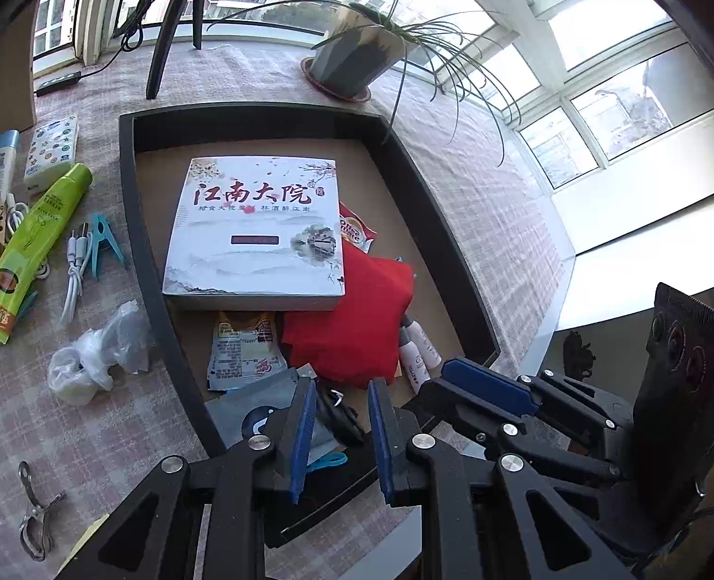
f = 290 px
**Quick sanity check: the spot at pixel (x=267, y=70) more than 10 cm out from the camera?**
Yes

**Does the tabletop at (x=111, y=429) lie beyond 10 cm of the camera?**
Yes

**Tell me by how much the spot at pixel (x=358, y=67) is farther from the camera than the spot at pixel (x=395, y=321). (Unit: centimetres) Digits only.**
8.7

